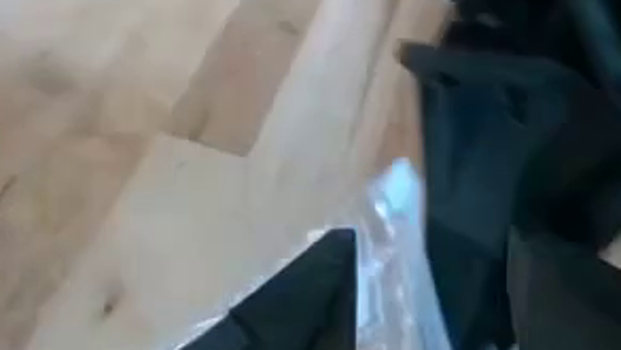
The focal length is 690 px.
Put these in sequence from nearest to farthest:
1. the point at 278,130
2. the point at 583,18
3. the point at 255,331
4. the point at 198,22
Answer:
the point at 255,331 < the point at 583,18 < the point at 278,130 < the point at 198,22

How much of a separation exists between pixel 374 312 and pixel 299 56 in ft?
0.510

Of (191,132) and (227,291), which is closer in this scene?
(227,291)

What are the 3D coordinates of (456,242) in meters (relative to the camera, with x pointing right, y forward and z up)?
(0.035, 0.161, -0.016)

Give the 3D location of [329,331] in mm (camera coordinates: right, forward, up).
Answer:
(2, 76, -17)

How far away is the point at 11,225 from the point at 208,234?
0.263ft

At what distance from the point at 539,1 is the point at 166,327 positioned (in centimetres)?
19.5

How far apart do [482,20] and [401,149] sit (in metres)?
0.199

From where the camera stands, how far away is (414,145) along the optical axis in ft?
1.142

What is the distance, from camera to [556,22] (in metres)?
0.139

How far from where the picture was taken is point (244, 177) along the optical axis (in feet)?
1.061

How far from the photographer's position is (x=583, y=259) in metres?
0.088

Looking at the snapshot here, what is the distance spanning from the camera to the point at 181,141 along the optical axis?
13.09 inches

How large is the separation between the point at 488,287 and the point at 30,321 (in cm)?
18.8

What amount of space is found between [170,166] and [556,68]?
21.7 centimetres

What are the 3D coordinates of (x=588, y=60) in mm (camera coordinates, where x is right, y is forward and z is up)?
(58, 138, 24)

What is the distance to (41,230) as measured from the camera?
29.6cm

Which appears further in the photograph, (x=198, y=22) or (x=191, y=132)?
(x=198, y=22)

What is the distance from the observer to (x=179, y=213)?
12.12 inches

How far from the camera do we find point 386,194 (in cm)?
32.8

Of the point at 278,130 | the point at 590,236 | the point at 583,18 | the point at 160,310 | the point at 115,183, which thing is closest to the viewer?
the point at 583,18

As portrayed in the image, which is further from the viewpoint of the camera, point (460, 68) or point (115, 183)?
point (115, 183)

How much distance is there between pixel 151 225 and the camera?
0.303 metres
